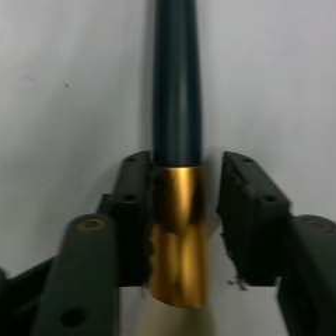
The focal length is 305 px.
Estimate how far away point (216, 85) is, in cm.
10.7
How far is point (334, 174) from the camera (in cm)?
10.8
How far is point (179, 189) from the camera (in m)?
0.084
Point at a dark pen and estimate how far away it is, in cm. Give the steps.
Position in the image: (177, 84)
Endpoints: (153, 154), (202, 154)
Size in pixels = 202 - 153 = 49 px
Actual size ~ 1.4 cm
Distance = focal length * actual size / size in pixels = 305 * 1.4 / 49 = 8.7 cm
